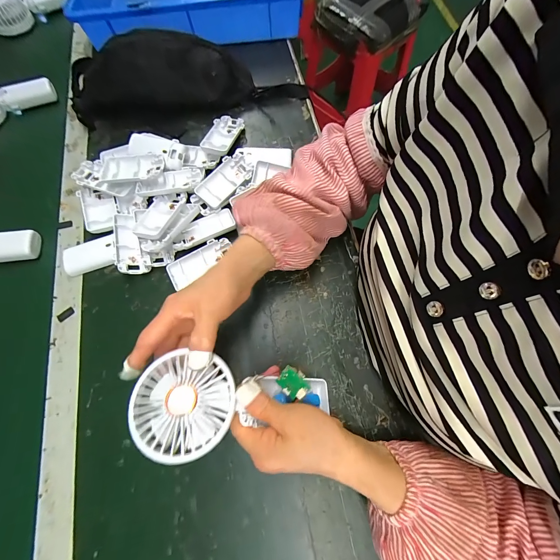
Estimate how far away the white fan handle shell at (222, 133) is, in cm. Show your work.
Edge pixels: (233, 118), (209, 153)
True size ≈ 7.1 cm
Apparent size = √((233 − 209)² + (153 − 118)²) = 42 px
Focal length ≈ 270 px
Distance from the camera = focal length × true size ÷ apparent size = 270 × 7.1 ÷ 42 = 45.6 cm
